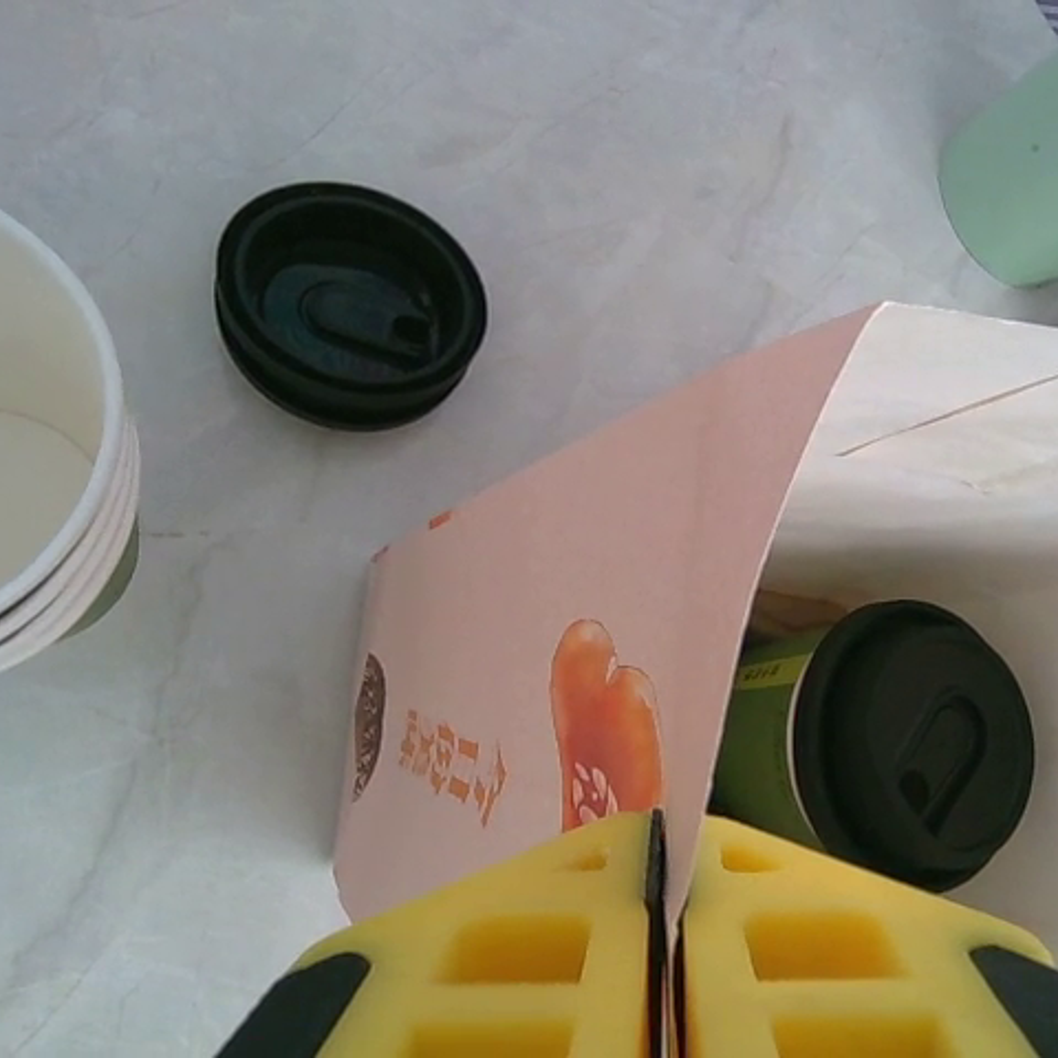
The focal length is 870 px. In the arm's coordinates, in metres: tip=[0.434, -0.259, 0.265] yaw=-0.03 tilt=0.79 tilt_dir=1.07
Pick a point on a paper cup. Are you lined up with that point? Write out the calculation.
Paper cup: at (45, 408)
Spot straight below the gripper: (545, 825)
Gap right in the picture ≈ -0.100 m
Gap up in the picture ≈ 0.099 m
Picture right, in the arm's axes = (cos(yaw), sin(yaw)) = (cos(-0.03), sin(-0.03)) = (1.000, -0.030)
Picture up, in the arm's axes = (-sin(yaw), cos(yaw)) = (0.030, 1.000)
Move = gap right × picture right + gap up × picture up = -0.100 × (1.000, -0.030) + 0.099 × (0.030, 1.000) = (-0.097, 0.102) m
Target = tip + move = (0.434, -0.259) + (-0.097, 0.102) = (0.337, -0.157) m
Distance to move = √((-0.097)² + 0.102²) = 0.141 m
Lined up (within 0.02 m)? 0.141 ≥ 0.02, so no
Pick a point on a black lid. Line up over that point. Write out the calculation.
Black lid: at (349, 298)
Spot straight below the gripper: (545, 825)
Gap right in the picture ≈ -0.023 m
Gap up in the picture ≈ 0.168 m
Picture right, in the arm's axes = (cos(yaw), sin(yaw)) = (cos(-0.03), sin(-0.03)) = (1.000, -0.030)
Picture up, in the arm's axes = (-sin(yaw), cos(yaw)) = (0.030, 1.000)
Move = gap right × picture right + gap up × picture up = -0.023 × (1.000, -0.030) + 0.168 × (0.030, 1.000) = (-0.018, 0.169) m
Target = tip + move = (0.434, -0.259) + (-0.018, 0.169) = (0.416, -0.090) m
Distance to move = √((-0.018)² + 0.169²) = 0.170 m
Lined up before moving (within 0.02 m)? 0.170 ≥ 0.02, so no
